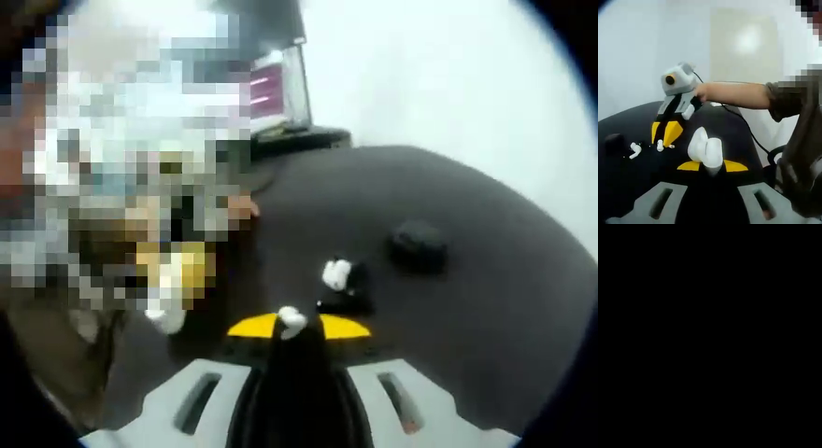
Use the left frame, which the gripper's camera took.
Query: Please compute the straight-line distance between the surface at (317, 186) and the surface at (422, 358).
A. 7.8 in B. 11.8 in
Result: B
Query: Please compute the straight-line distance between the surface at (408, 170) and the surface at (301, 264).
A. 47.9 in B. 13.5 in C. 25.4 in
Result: B
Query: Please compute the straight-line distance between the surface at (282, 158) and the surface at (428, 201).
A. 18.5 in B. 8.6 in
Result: A
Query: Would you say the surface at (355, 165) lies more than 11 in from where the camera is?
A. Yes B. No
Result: A
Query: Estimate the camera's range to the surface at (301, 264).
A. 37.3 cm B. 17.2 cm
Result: B
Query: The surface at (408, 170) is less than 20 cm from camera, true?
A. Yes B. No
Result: B
